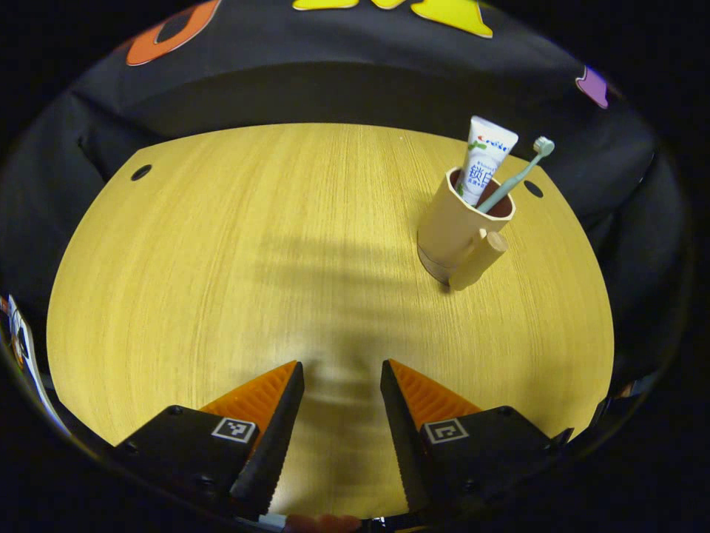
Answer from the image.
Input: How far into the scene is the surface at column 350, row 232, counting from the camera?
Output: 280 mm
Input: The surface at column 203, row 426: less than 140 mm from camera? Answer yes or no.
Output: yes
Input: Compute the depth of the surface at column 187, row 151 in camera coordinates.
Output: 359 mm
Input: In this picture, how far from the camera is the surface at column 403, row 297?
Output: 246 mm
